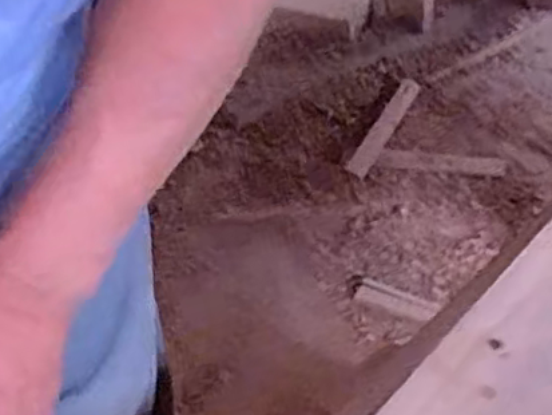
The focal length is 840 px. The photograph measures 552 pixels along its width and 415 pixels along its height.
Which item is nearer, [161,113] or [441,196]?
[161,113]

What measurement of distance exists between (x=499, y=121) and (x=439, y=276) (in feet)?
2.09

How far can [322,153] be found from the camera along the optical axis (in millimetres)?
1880

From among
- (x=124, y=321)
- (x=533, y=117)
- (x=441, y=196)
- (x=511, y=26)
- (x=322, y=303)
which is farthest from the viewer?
(x=511, y=26)

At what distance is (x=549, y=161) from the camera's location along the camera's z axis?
188.0cm

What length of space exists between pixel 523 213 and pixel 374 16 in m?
0.78

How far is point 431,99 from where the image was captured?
2090 mm

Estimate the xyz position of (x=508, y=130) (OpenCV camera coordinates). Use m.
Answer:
(0.567, -0.188, 2.012)

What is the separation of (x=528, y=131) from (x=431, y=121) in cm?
24.7

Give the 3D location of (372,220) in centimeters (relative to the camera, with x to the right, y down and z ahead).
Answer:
(19.4, 2.5, 168.1)

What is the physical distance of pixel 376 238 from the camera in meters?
1.64

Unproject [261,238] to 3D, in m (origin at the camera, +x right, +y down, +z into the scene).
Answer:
(-0.028, 0.062, 1.686)

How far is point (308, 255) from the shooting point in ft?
5.42

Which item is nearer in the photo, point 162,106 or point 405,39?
point 162,106

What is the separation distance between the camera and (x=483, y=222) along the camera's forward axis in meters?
1.69

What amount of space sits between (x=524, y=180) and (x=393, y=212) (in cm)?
33.2

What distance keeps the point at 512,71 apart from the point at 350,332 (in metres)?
1.07

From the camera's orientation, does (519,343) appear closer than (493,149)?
Yes

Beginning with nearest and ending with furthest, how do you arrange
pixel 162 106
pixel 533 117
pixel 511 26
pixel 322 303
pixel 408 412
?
1. pixel 162 106
2. pixel 408 412
3. pixel 322 303
4. pixel 533 117
5. pixel 511 26

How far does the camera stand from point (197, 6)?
414mm

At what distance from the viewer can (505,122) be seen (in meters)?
2.04

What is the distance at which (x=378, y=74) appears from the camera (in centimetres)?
211.3

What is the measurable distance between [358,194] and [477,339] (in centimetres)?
119.0
